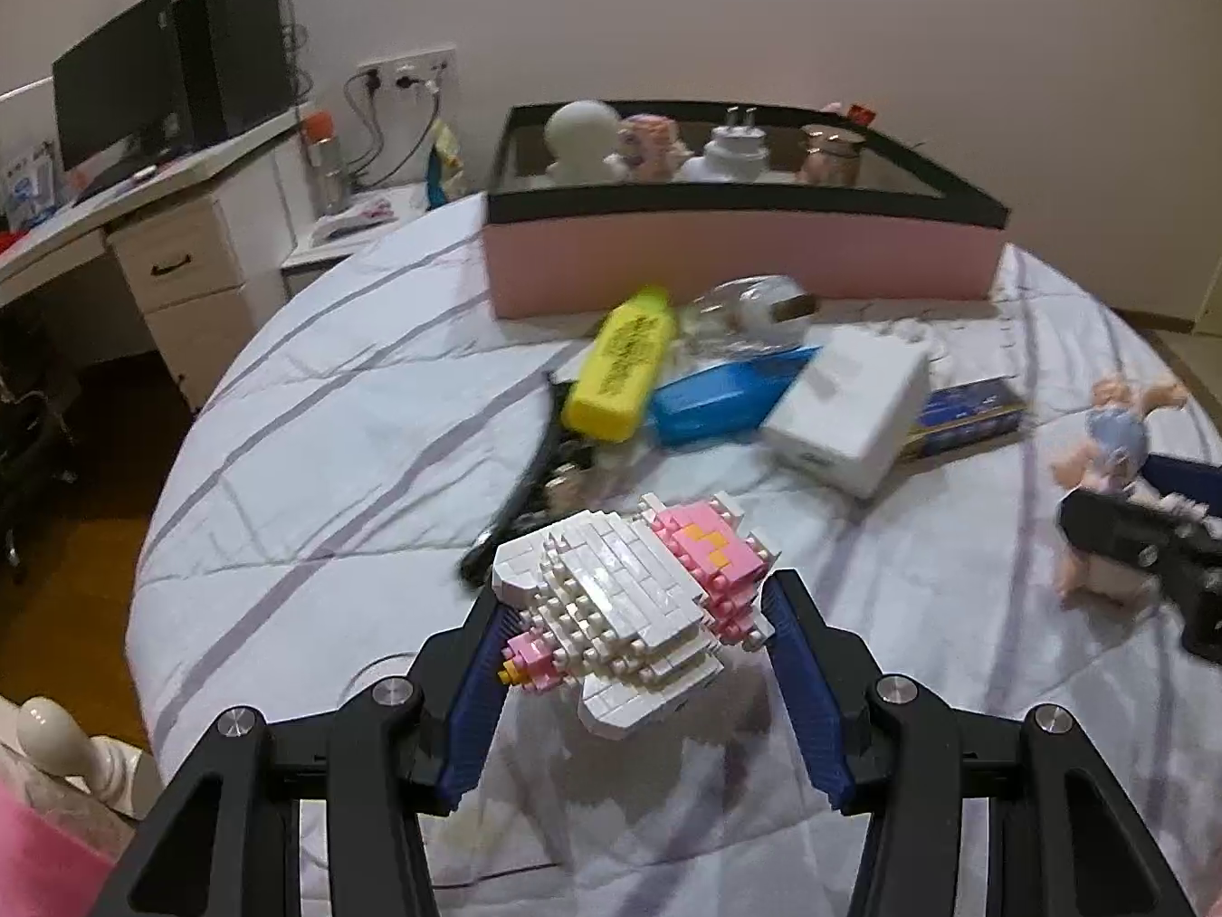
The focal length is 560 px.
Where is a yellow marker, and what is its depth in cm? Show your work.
Position in the image: (619, 376)
Edges: (589, 349), (658, 379)
Size in the image = √((658 - 589)² + (379 - 349)²) = 75 px
Physical size ≈ 2.5 cm
Distance from the camera = focal length · physical size / size in the image = 560 · 2.5 / 75 = 18.7 cm
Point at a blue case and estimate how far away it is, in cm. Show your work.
Position in the image: (723, 405)
Edges: (726, 361), (748, 435)
Size in the image = √((748 - 726)² + (435 - 361)²) = 77 px
Physical size ≈ 2.7 cm
Distance from the camera = focal length · physical size / size in the image = 560 · 2.7 / 77 = 19.6 cm
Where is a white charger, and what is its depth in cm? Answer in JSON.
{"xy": [852, 407], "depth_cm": 16.2}
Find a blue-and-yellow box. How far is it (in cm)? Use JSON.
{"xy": [969, 413], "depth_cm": 18.4}
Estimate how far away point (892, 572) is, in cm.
14.6
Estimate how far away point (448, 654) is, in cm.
8.5
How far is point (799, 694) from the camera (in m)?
0.087
